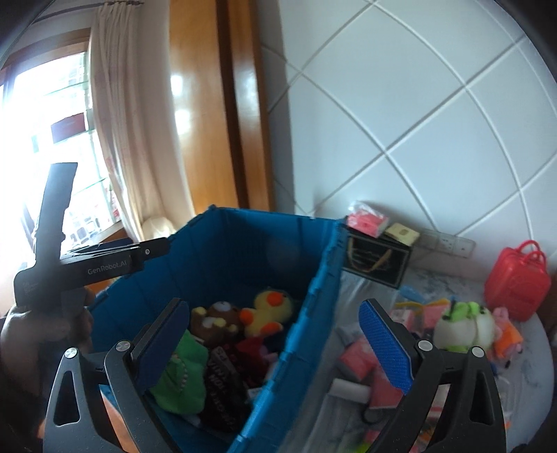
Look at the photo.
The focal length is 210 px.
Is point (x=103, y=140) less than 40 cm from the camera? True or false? False
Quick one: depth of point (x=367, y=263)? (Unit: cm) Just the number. 70.7
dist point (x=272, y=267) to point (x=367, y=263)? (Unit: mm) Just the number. 337
